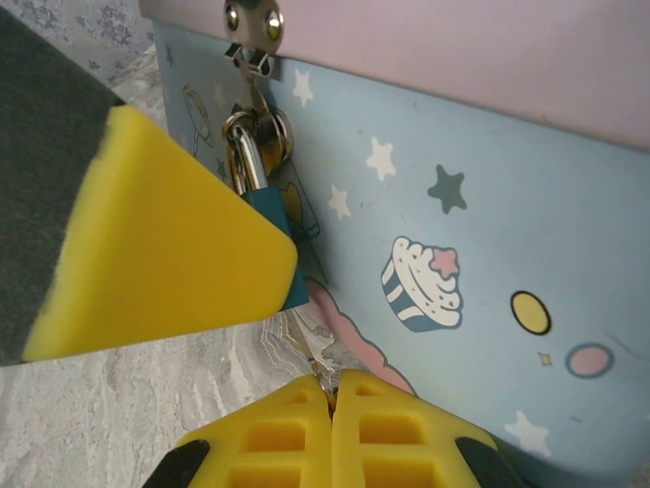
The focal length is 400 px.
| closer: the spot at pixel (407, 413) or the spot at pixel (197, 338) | spot at pixel (407, 413) |
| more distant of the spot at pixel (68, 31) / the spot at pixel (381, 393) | spot at pixel (68, 31) |
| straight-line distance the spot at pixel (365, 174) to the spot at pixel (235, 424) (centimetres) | 5.1 |
